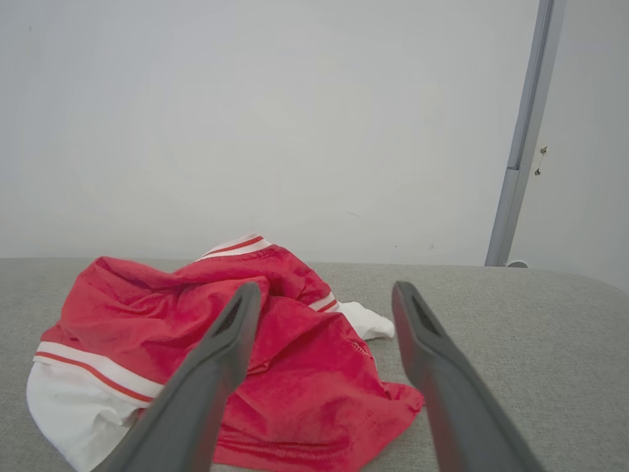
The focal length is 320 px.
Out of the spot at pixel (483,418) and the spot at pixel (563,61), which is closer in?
The spot at pixel (483,418)
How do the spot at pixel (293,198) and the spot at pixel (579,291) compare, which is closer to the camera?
The spot at pixel (579,291)
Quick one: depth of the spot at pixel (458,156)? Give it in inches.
20.5 in
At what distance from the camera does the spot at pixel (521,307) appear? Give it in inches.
13.4 in
